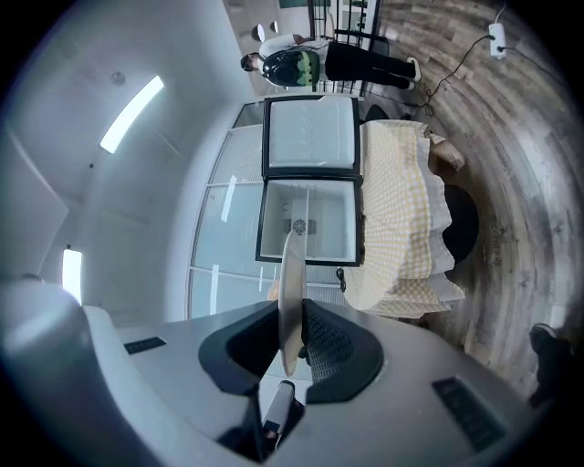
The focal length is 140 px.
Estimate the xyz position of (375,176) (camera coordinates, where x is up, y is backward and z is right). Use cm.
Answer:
(22.1, -46.9, 32.2)

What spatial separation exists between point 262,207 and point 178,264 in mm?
1676

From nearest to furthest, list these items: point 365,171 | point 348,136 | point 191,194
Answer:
1. point 348,136
2. point 365,171
3. point 191,194

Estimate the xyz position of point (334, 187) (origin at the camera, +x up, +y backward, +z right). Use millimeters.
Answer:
(235, -672, 214)

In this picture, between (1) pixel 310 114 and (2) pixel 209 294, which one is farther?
(2) pixel 209 294

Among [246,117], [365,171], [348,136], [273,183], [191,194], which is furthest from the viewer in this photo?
[246,117]

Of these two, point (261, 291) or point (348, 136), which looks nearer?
point (348, 136)

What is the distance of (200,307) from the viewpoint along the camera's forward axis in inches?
53.03

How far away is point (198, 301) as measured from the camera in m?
1.367

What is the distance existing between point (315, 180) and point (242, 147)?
69.49 inches

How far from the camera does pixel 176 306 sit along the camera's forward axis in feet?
4.485

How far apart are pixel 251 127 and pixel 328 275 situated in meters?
2.460

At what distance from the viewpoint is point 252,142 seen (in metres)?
1.791

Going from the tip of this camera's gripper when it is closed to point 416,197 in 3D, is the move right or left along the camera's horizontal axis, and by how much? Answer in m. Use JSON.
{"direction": "right", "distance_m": 0.315}

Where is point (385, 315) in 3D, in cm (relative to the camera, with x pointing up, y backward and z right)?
(-33.0, -44.7, 37.4)

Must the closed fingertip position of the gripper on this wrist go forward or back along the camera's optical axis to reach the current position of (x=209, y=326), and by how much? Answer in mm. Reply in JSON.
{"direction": "back", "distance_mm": 51}

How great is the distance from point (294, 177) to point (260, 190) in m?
1.041

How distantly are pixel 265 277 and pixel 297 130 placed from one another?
1254 millimetres

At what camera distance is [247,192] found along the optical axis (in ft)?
5.226

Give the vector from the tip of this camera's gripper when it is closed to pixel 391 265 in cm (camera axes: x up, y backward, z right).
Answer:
(-4.4, -24.9, 30.0)

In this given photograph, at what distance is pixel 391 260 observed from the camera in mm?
355

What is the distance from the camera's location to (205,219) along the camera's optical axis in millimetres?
1590

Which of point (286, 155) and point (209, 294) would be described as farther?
point (209, 294)

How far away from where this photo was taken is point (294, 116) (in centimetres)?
53.7

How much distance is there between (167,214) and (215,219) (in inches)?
38.32

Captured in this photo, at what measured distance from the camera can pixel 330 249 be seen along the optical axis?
30.70 inches

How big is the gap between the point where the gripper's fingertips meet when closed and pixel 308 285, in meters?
1.269
